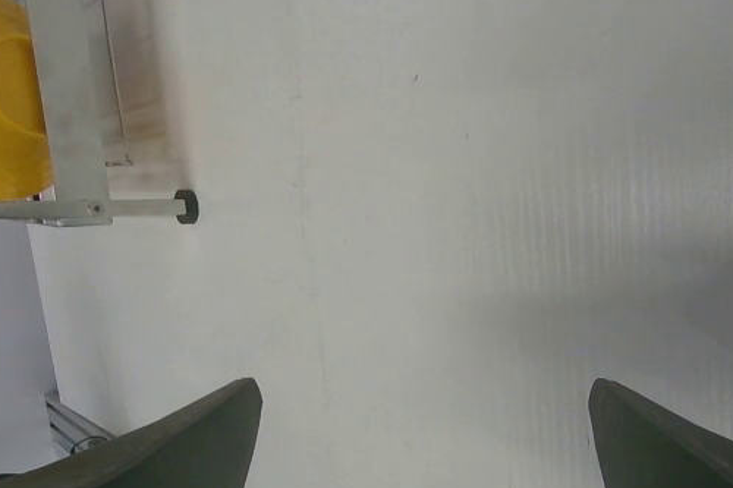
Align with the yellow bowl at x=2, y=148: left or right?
left
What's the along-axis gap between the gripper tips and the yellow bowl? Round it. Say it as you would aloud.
eight inches
